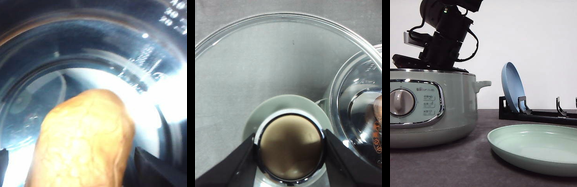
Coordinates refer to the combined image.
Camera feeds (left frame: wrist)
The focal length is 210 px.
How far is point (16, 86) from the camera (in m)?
0.17
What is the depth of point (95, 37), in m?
0.15
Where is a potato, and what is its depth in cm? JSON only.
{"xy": [79, 156], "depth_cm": 8.9}
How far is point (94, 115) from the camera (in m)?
0.10
